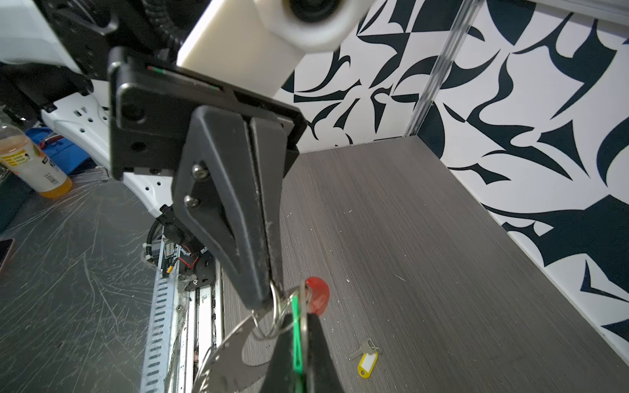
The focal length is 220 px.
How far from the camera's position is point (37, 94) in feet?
0.945

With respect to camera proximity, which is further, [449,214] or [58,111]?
[449,214]

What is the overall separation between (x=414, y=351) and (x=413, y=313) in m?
0.062

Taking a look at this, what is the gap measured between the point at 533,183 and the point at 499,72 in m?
0.275

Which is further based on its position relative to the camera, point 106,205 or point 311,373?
point 106,205

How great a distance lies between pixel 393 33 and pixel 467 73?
247 mm

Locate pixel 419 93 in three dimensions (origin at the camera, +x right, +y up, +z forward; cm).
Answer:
(41.5, 34.1, 76.5)

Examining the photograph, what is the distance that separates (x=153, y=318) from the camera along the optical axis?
1.344 ft

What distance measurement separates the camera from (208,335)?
1.315 feet

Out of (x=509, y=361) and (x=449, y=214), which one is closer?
(x=509, y=361)

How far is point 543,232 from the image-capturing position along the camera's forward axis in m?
0.526

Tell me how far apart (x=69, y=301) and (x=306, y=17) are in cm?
61.1

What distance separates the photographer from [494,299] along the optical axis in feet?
1.524

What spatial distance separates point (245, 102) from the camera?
12.6 centimetres

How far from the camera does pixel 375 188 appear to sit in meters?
0.642

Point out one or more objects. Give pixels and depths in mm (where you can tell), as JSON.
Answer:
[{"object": "green key tag", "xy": [296, 340], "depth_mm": 74}, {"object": "juice bottle", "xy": [30, 163]}, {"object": "yellow key tag", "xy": [368, 364], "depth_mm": 384}]

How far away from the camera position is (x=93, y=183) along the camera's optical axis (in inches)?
23.56

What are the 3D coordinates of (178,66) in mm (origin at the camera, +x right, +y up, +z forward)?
(-57, 58, 104)
